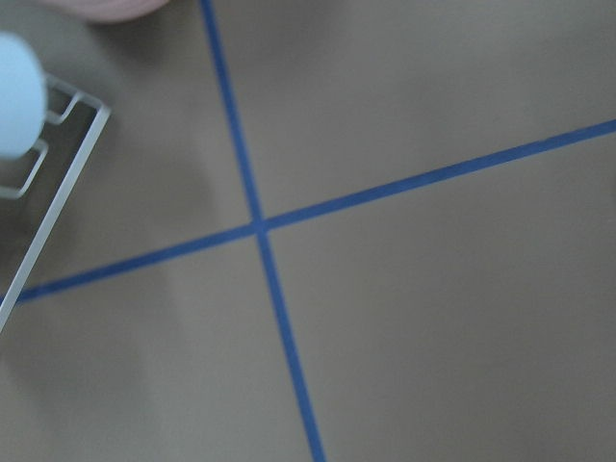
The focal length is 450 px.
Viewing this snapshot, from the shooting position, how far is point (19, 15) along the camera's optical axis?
0.382 m

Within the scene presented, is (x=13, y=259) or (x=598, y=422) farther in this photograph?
(x=13, y=259)

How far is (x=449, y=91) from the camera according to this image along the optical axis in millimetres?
362

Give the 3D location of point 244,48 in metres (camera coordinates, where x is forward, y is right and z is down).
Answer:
(0.371, -0.053, -0.154)

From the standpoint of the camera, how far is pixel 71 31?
37.9 cm

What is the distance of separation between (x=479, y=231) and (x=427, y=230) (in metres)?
0.041

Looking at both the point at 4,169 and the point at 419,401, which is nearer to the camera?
the point at 419,401

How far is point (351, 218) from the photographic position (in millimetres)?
359

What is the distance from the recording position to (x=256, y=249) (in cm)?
36.1

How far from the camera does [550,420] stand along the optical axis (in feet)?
1.125

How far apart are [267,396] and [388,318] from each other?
114 millimetres

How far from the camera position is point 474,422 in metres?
0.345

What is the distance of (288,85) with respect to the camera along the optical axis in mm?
368

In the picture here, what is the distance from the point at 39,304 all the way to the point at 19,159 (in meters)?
0.122

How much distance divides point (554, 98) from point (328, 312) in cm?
24.9

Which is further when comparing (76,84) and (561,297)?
(76,84)

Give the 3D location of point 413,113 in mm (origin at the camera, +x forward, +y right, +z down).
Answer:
(362, 85, -98)

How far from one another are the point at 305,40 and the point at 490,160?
179mm

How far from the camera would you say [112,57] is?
1.234 feet

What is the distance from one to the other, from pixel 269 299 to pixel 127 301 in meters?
0.116

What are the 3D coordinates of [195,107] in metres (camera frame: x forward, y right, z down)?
(0.370, -0.093, -0.104)
